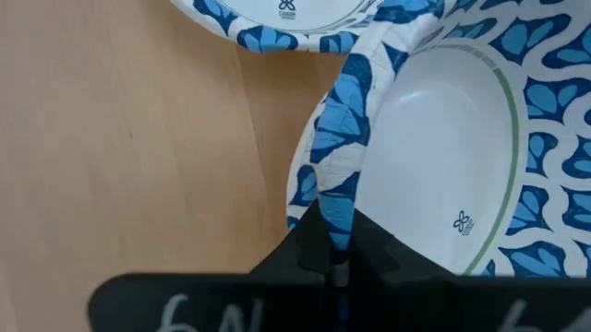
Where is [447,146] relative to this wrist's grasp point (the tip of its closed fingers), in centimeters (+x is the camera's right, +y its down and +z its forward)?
(7.1, -2.9, 4.9)

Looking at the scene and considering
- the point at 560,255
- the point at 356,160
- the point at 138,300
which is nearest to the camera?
the point at 138,300

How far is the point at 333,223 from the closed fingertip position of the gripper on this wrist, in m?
0.03

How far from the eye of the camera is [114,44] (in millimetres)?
168

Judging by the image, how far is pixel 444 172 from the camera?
0.16 meters

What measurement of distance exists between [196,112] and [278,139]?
0.05m

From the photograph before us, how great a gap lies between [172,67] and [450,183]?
170mm

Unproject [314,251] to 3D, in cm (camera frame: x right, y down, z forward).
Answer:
(0.5, 1.9, 6.8)

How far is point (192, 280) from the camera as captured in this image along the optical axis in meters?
0.04

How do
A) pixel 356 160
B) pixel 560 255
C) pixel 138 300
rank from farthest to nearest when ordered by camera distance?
pixel 560 255 → pixel 356 160 → pixel 138 300

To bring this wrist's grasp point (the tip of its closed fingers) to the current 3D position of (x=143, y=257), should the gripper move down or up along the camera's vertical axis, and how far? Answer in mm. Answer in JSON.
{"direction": "down", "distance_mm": 34}

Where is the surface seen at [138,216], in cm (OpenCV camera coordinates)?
(-8.9, 2.8, 17.0)

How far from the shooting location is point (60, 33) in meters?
0.16

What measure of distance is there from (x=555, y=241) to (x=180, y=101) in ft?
0.71

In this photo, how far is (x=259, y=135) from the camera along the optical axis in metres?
0.19

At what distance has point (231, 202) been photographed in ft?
0.60

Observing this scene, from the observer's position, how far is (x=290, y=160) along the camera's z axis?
0.19 m

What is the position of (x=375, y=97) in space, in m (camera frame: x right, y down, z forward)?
(0.020, -0.017, 0.074)

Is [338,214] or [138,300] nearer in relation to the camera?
[138,300]

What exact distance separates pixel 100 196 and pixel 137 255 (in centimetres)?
3.9

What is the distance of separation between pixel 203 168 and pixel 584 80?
196 millimetres

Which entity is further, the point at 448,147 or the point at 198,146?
the point at 198,146

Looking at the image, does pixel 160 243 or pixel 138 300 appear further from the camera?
pixel 160 243

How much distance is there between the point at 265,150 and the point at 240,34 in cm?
6.9

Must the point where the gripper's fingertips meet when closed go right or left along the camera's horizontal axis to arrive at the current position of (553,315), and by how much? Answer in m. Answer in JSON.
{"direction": "right", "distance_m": 0.021}

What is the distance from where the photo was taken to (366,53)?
74 millimetres

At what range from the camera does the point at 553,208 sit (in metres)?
0.15
